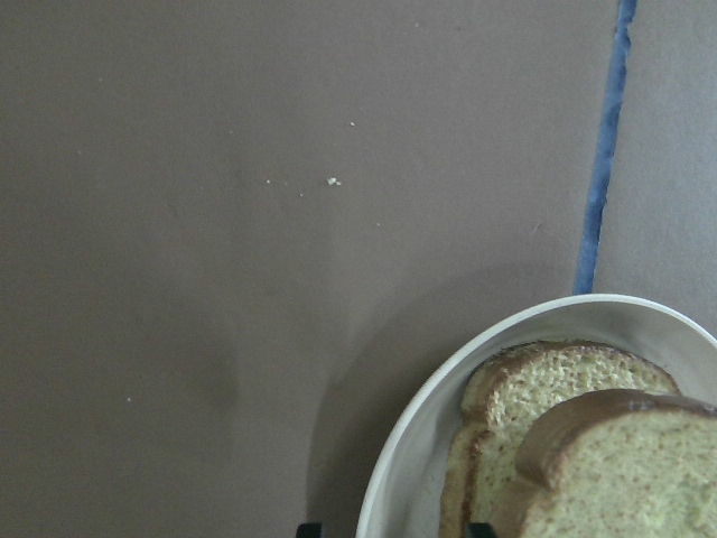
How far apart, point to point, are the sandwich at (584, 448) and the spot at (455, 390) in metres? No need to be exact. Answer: 0.06 m
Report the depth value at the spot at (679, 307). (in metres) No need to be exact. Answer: 0.25 m
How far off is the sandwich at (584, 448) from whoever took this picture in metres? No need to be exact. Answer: 0.16 m
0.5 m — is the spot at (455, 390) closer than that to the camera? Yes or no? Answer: Yes
